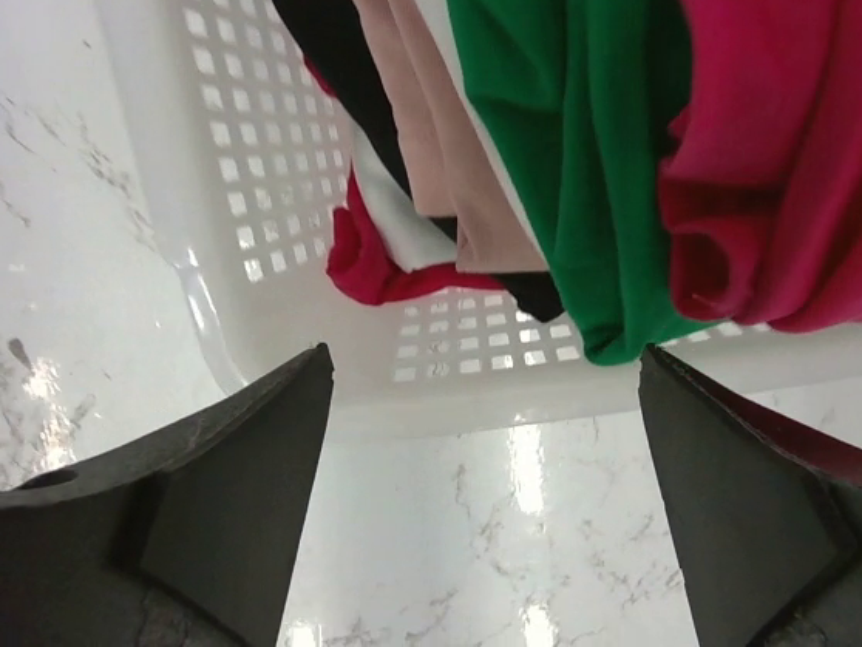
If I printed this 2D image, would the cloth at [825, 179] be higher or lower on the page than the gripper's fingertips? Higher.
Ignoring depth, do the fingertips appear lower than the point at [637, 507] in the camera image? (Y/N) N.
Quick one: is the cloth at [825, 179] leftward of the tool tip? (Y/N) N.
